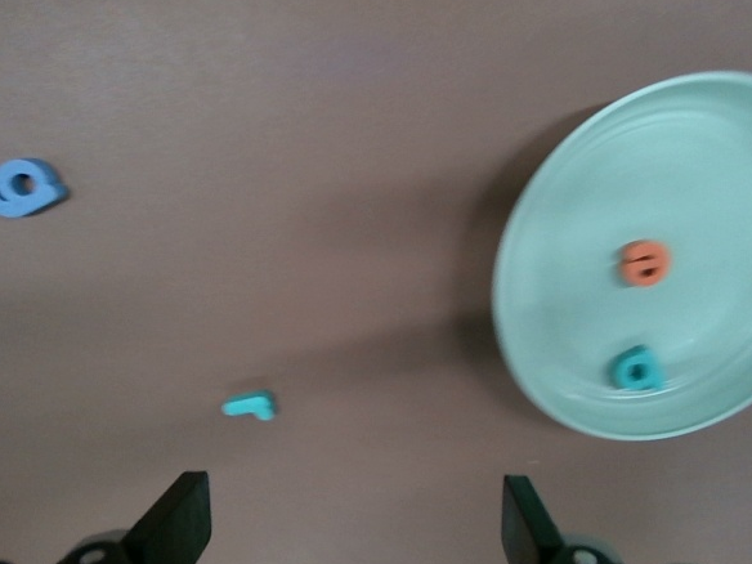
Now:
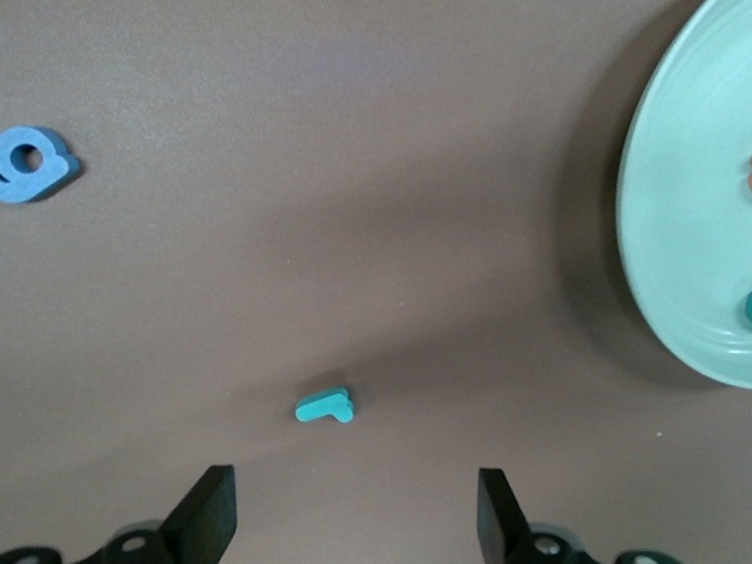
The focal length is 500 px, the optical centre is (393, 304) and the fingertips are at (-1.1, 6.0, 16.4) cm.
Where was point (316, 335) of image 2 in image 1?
[247, 346]
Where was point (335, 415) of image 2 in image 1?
[256, 414]
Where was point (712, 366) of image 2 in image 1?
[577, 417]
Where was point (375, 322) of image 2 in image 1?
[298, 341]
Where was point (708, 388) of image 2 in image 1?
[575, 432]
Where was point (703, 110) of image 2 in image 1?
[585, 205]
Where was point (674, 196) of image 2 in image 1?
[553, 272]
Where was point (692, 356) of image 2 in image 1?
[559, 408]
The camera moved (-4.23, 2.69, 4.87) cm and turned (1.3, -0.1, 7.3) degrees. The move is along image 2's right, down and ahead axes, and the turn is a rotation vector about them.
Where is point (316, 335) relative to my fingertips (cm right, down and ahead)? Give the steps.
Same point in image 1: (247, 346)
Lens distortion: small
Corrected for the turn = (247, 346) rotated by (-1.3, 0.1, -7.3) degrees = (255, 376)
Shift in x = 255 − 316 = -61 px
Pixels from centre = 255 − 393 = -138 px
Depth = (focal length × move right − pixels from centre × move ahead) ÷ shift = (500 × (-4.23) − (-138) × 4.87) ÷ (-61) = (-2115 − (-672.06)) ÷ (-61) = -1442.94 ÷ (-61) = 23.7 cm
Right of the camera = (x − centre x) × depth ÷ focal length = (316 − 393) × 23.7 ÷ 500 = -3.6 cm
Down from the camera = (y − centre y) × depth ÷ focal length = (335 − 304) × 23.7 ÷ 500 = 1.5 cm
Offset = (right, down, depth) − fingertips = (-3.6, 1.5, 23.7) − (-1.1, 6.0, 16.4) = (-2.5, -4.5, 7.3) cm
If I closed now, would that point be between the fingertips? no
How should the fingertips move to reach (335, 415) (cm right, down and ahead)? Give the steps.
Same point in image 1: (256, 414)
Lens distortion: small
Corrected for the turn = (256, 414) rotated by (-1.3, 0.1, -7.3) degrees = (272, 442)
Shift in x = 272 − 335 = -63 px
Pixels from centre = 272 − 393 = -121 px
Depth = (focal length × move right − pixels from centre × move ahead) ÷ shift = (500 × (-4.23) − (-121) × 4.87) ÷ (-63) = (-2115 − (-589.27)) ÷ (-63) = -1525.73 ÷ (-63) = 24.2 cm
Right of the camera = (x − centre x) × depth ÷ focal length = (335 − 393) × 24.2 ÷ 500 = -2.8 cm
Down from the camera = (y − centre y) × depth ÷ focal length = (415 − 304) × 24.2 ÷ 500 = 5.4 cm
Offset = (right, down, depth) − fingertips = (-2.8, 5.4, 24.2) − (-1.1, 6.0, 16.4) = (-1.7, -0.6, 7.8) cm
If I closed now, would that point be between the fingertips? no
